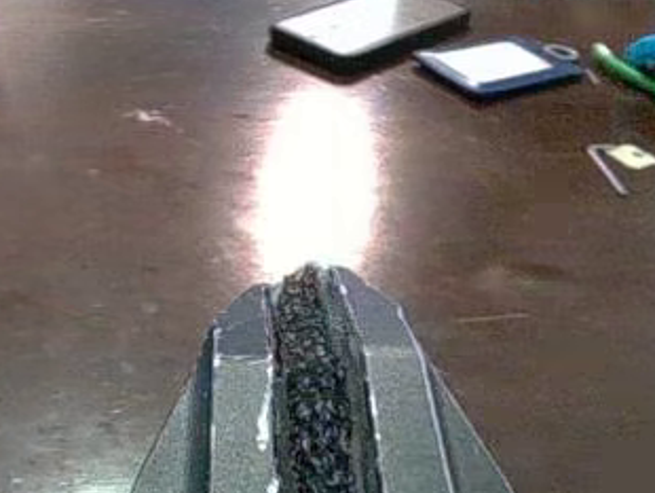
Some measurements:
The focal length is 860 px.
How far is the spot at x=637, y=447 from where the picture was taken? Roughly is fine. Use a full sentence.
The camera is separated from the spot at x=637, y=447 by 13 inches.
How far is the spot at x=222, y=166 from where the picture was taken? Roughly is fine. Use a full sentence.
The camera is separated from the spot at x=222, y=166 by 18 inches.
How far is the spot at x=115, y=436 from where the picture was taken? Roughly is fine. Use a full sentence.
The camera is separated from the spot at x=115, y=436 by 12 inches.
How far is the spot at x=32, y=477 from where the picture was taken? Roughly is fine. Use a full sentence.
The camera is separated from the spot at x=32, y=477 by 11 inches.
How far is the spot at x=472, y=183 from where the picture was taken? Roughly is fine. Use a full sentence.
The camera is separated from the spot at x=472, y=183 by 19 inches.
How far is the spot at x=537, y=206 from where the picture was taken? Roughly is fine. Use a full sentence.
The camera is separated from the spot at x=537, y=206 by 18 inches.
